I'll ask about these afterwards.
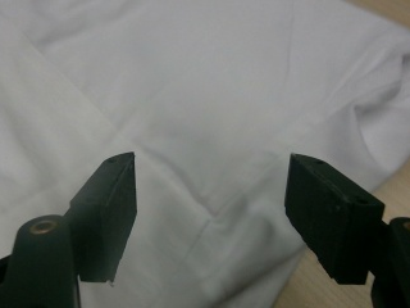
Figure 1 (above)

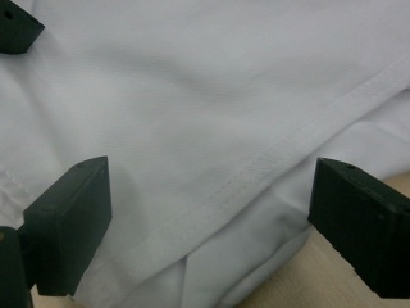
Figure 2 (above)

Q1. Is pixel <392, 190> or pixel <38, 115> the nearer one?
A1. pixel <392, 190>

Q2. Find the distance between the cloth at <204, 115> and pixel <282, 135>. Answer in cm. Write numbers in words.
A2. four centimetres

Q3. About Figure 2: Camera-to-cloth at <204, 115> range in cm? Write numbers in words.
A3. thirteen centimetres

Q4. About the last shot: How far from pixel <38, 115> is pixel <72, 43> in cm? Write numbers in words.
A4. four centimetres

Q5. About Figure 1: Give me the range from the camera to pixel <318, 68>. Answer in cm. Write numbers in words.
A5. twenty-one centimetres

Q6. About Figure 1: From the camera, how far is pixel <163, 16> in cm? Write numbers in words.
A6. twenty-three centimetres

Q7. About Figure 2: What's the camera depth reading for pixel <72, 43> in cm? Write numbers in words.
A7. fourteen centimetres

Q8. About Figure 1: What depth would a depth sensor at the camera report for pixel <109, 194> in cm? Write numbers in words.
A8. seven centimetres

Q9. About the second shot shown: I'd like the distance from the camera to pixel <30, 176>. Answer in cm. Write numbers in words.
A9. eleven centimetres

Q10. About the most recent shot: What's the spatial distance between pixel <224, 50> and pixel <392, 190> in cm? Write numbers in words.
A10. nine centimetres

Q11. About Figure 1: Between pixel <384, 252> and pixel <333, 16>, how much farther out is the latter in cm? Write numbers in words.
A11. sixteen centimetres

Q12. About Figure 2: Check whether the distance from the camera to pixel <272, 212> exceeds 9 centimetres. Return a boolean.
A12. true

